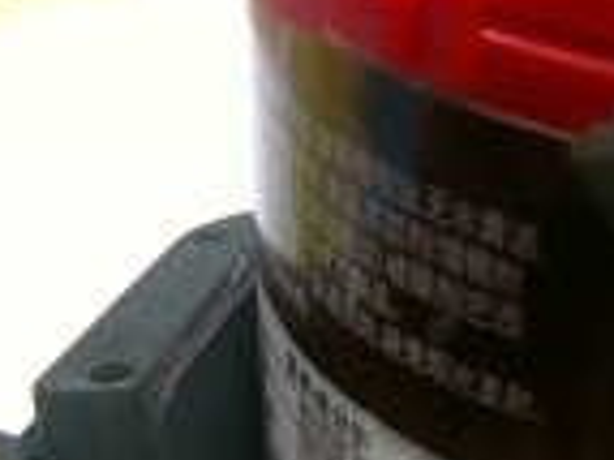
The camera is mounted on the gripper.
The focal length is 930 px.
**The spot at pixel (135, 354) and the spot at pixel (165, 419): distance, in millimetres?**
Roughly 6 millimetres

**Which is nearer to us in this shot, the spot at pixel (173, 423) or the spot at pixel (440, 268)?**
The spot at pixel (440, 268)

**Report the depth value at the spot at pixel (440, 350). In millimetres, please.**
Roughly 58 millimetres

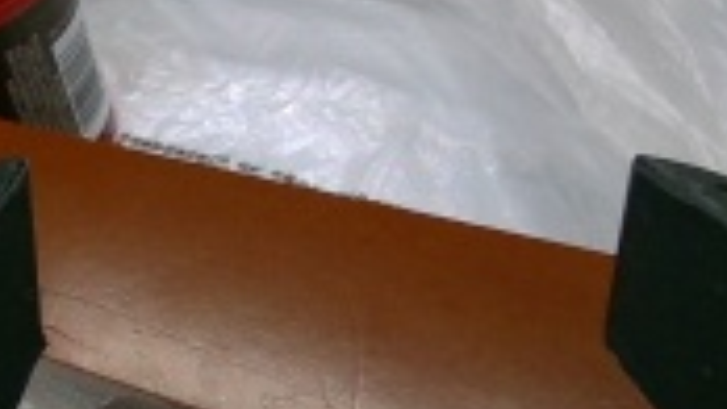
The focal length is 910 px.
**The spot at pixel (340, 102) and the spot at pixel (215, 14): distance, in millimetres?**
Roughly 62 millimetres

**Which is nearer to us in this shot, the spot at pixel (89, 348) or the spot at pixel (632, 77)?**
The spot at pixel (89, 348)

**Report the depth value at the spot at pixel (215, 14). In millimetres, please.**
Roughly 292 millimetres

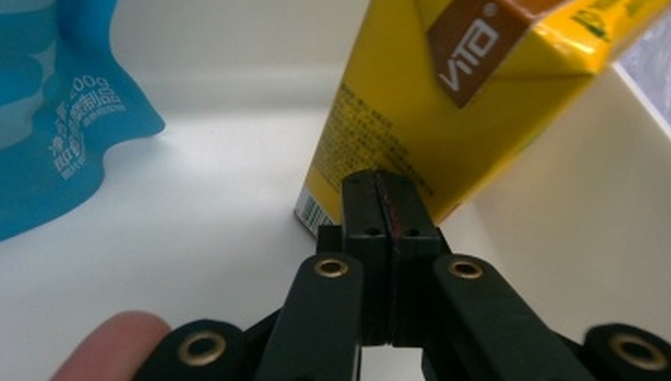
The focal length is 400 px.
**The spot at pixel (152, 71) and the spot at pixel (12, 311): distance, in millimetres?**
Roughly 97 millimetres

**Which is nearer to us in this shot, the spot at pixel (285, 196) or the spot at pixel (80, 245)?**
The spot at pixel (80, 245)

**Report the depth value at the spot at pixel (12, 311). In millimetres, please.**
Roughly 117 millimetres

